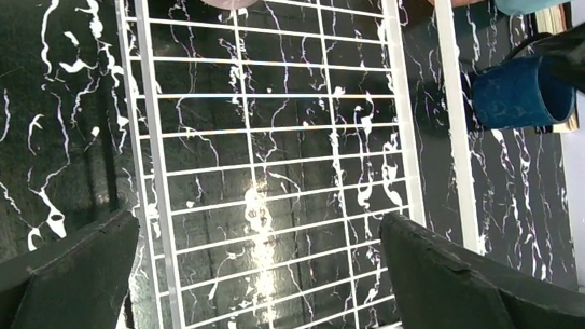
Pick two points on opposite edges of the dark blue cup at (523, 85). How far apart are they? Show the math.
Real span ≈ 8.3 cm
Endpoints: (522, 57), (525, 126)
Span in the image = √((525 - 522)² + (126 - 57)²) = 69 px
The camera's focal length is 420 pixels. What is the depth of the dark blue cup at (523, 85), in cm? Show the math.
Distance = focal length × real span / span in the image = 420 × 8.3 / 69 = 50.5 cm
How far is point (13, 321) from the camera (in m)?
0.075
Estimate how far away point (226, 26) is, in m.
0.356
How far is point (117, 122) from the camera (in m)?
0.311
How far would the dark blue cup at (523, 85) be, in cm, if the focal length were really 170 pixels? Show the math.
Distance = focal length × real span / span in the image = 170 × 8.3 / 69 = 20.4 cm
